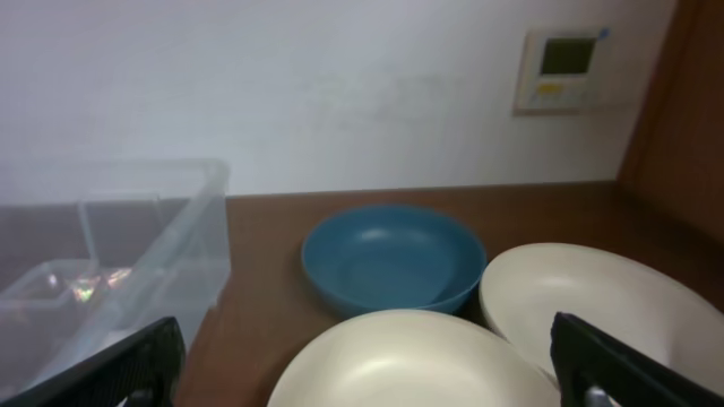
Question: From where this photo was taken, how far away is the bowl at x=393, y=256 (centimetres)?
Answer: 46.7 cm

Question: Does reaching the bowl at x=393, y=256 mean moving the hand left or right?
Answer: right

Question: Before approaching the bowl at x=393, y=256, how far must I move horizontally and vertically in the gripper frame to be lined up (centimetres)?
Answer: right by 4.1 cm, down by 18.5 cm

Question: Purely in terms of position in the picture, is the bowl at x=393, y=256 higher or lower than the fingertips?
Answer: higher

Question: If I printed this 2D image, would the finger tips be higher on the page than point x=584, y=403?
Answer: yes

